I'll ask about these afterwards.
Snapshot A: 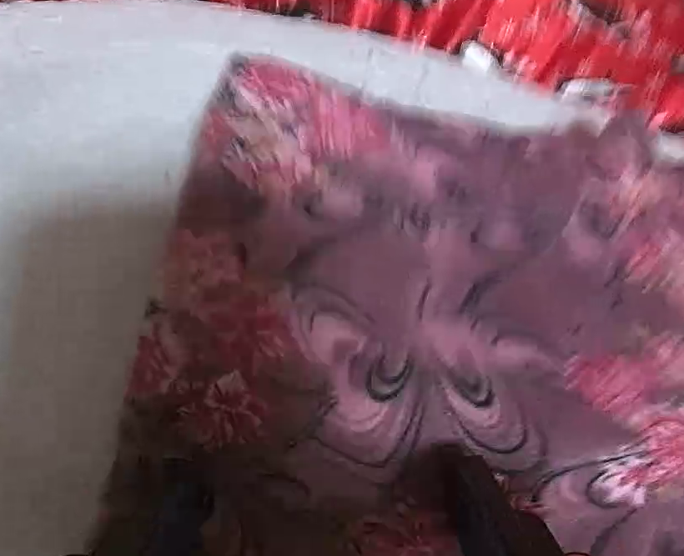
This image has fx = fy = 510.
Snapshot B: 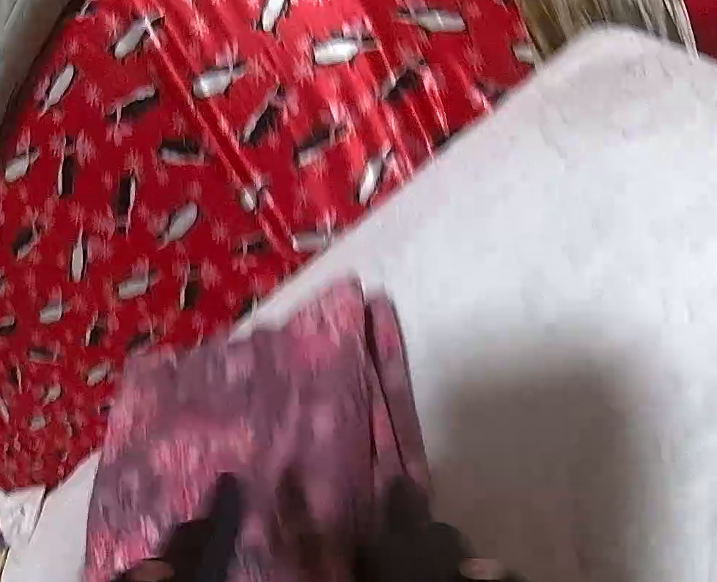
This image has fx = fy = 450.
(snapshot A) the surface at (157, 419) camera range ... 11.5 centimeters.
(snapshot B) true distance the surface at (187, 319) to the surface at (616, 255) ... 39.8 centimeters.
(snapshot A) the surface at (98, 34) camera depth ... 23.4 centimeters.
